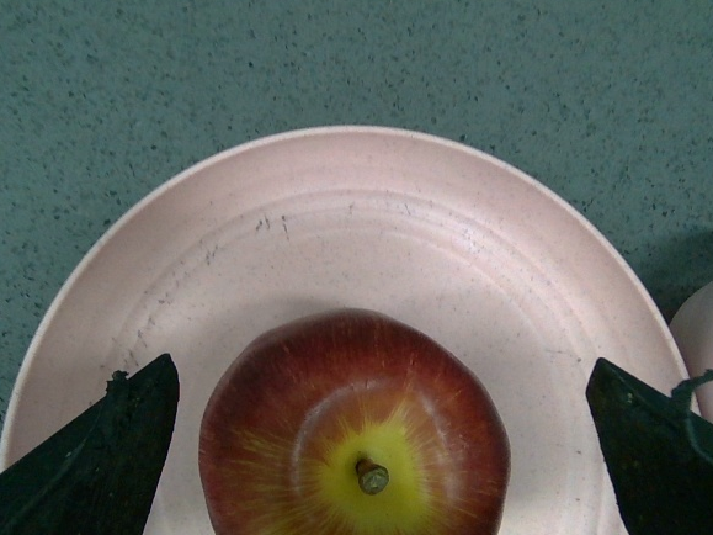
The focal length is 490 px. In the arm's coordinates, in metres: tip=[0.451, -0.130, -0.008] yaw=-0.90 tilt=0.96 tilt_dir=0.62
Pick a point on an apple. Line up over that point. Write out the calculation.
Apple: at (354, 445)
Going straight down, the gripper lands at: (375, 385)
Error right in the picture ≈ -0.004 m
Error up in the picture ≈ -0.013 m
Picture right, in the arm's axes = (cos(yaw), sin(yaw)) = (cos(-0.90), sin(-0.90)) = (0.622, -0.783)
Picture up, in the arm's axes = (-sin(yaw), cos(yaw)) = (0.783, 0.622)
Move = error right * picture right + error up * picture up = -0.004 * (0.622, -0.783) + (-0.013) * (0.783, 0.622) = (-0.013, -0.005) m
Target = tip + move = (0.451, -0.130) + (-0.013, -0.005) = (0.438, -0.135) m
Length of the move = sqrt((-0.013)^2 + (-0.005)^2) = 0.014 m
Lined up already (within 0.02 m)? 0.014 < 0.02, so yes
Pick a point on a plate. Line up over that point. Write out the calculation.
Plate: at (409, 226)
Going straight down, the gripper lands at: (375, 385)
Error right in the picture ≈ 0.026 m
Error up in the picture ≈ 0.081 m
Picture right, in the arm's axes = (cos(yaw), sin(yaw)) = (cos(-0.90), sin(-0.90)) = (0.622, -0.783)
Picture up, in the arm's axes = (-sin(yaw), cos(yaw)) = (0.783, 0.622)
Move = error right * picture right + error up * picture up = 0.026 * (0.622, -0.783) + 0.081 * (0.783, 0.622) = (0.080, 0.030) m
Target = tip + move = (0.451, -0.130) + (0.080, 0.030) = (0.531, -0.100) m
Length of the move = sqrt(0.080^2 + 0.030^2) = 0.085 m
Lined up already (within 0.02 m)? 0.085 >= 0.02, so no
